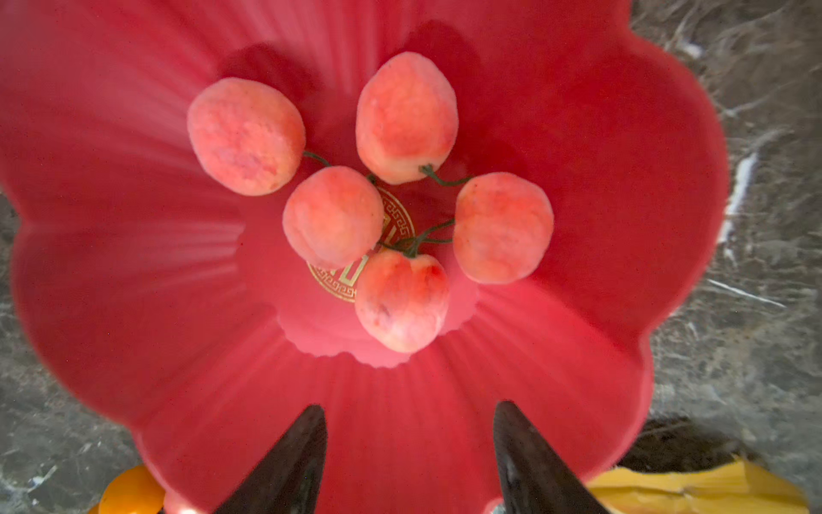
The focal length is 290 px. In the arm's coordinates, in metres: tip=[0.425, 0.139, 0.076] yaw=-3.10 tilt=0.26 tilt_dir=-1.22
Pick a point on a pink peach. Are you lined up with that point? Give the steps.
Pink peach: pixel (503, 218)
Where the gripper would land: (421, 327)
Gap right in the image ≈ 0.031 m
Gap up in the image ≈ 0.060 m
Image right, in the arm's axes = (cos(yaw), sin(yaw)) = (cos(-3.10), sin(-3.10)) = (-0.999, -0.042)
Image up, in the arm's axes = (-sin(yaw), cos(yaw)) = (0.042, -0.999)
Move = gap right × image right + gap up × image up = 0.031 × (-0.999, -0.042) + 0.060 × (0.042, -0.999) = (-0.028, -0.061) m
New position = tip + move = (0.425, 0.139) + (-0.028, -0.061) = (0.397, 0.078) m
Length of the move = √((-0.028)² + (-0.061)²) = 0.067 m
Lined up (within 0.02 m)? 0.067 ≥ 0.02, so no
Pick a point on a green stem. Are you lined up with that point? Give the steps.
Green stem: pixel (426, 170)
Where the gripper would land: (421, 327)
Gap right in the image ≈ 0.002 m
Gap up in the image ≈ 0.076 m
Image right, in the arm's axes = (cos(yaw), sin(yaw)) = (cos(-3.10), sin(-3.10)) = (-0.999, -0.042)
Image up, in the arm's axes = (-sin(yaw), cos(yaw)) = (0.042, -0.999)
Move = gap right × image right + gap up × image up = 0.002 × (-0.999, -0.042) + 0.076 × (0.042, -0.999) = (0.001, -0.076) m
New position = tip + move = (0.425, 0.139) + (0.001, -0.076) = (0.426, 0.063) m
Length of the move = √(0.001² + (-0.076)²) = 0.076 m
Lined up (within 0.02 m)? 0.076 ≥ 0.02, so no
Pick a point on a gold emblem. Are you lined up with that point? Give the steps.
Gold emblem: pixel (338, 281)
Where the gripper would land: (421, 327)
Gap right in the image ≈ -0.045 m
Gap up in the image ≈ 0.024 m
Image right, in the arm's axes = (cos(yaw), sin(yaw)) = (cos(-3.10), sin(-3.10)) = (-0.999, -0.042)
Image up, in the arm's axes = (-sin(yaw), cos(yaw)) = (0.042, -0.999)
Move = gap right × image right + gap up × image up = -0.045 × (-0.999, -0.042) + 0.024 × (0.042, -0.999) = (0.046, -0.022) m
New position = tip + move = (0.425, 0.139) + (0.046, -0.022) = (0.471, 0.117) m
Length of the move = √(0.046² + (-0.022)²) = 0.051 m
Lined up (within 0.02 m)? 0.051 ≥ 0.02, so no
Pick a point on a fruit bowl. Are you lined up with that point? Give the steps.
Fruit bowl: pixel (178, 316)
Where the gripper would land: (421, 327)
Gap right in the image ≈ -0.120 m
Gap up in the image ≈ 0.011 m
Image right, in the arm's axes = (cos(yaw), sin(yaw)) = (cos(-3.10), sin(-3.10)) = (-0.999, -0.042)
Image up, in the arm's axes = (-sin(yaw), cos(yaw)) = (0.042, -0.999)
Move = gap right × image right + gap up × image up = -0.120 × (-0.999, -0.042) + 0.011 × (0.042, -0.999) = (0.120, -0.006) m
New position = tip + move = (0.425, 0.139) + (0.120, -0.006) = (0.545, 0.133) m
Length of the move = √(0.120² + (-0.006)²) = 0.120 m
Lined up (within 0.02 m)? 0.120 ≥ 0.02, so no
